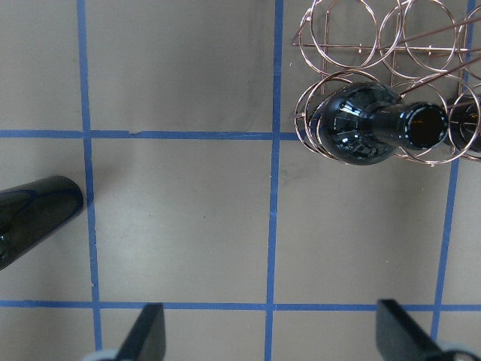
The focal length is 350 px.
**Question:** my fingertips and the wine basket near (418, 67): how far apart?
**Answer:** The fingertips are 401 mm from the wine basket.

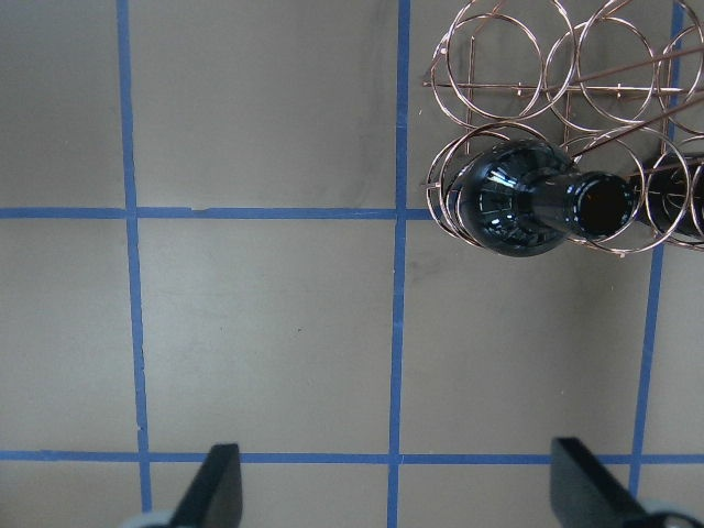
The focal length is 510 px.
**Question:** my fingertips and the wine near (519, 197): how far apart?
**Answer:** The fingertips are 164 mm from the wine near (519, 197).

